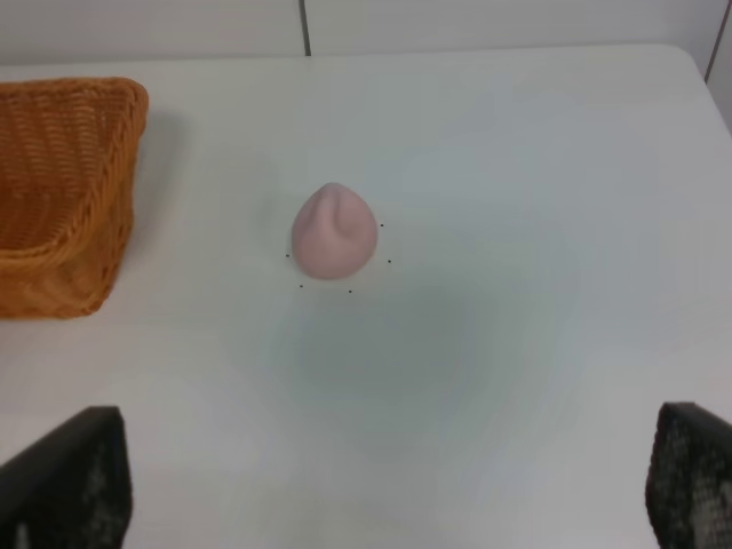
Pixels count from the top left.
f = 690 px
what is distance between the spot at pixel (663, 132) and the spot at pixel (286, 150)
Use inches.
12.7 inches
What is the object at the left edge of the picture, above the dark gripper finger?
It is a brown woven basket.
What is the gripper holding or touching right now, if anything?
Nothing
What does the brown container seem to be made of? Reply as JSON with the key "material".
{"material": "wicker"}
Depth-wise, the spot at pixel (286, 150) or the peach seen at (333, 231): which comes first?
That would be the peach seen at (333, 231).
depth from camera for the spot at pixel (650, 209)
Use inches.
I'd say 21.1 inches.
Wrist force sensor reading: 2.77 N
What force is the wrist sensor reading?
2.77 N
